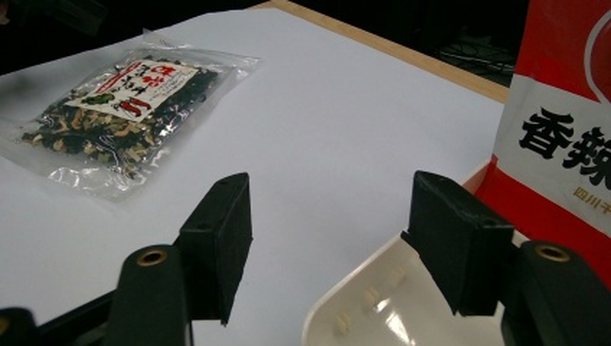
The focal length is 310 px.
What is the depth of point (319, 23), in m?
0.538
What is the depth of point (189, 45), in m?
0.480
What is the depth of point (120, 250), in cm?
24.9
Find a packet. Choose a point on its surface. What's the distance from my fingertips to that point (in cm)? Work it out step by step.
Where the fingertips would meet: at (329, 191), depth: about 11.2 cm
Packet: at (94, 140), depth: about 30.9 cm
Ahead = object depth - fingertip depth = 30.9 - 11.2 = 19.7 cm
Right of the fingertips: about -21.8 cm
Down from the fingertips: about -3.9 cm
Distance = sqrt(ahead^2 + right^2 + down^2) = sqrt(19.7^2 + (-21.8)^2 + (-3.9)^2) = 29.6 cm
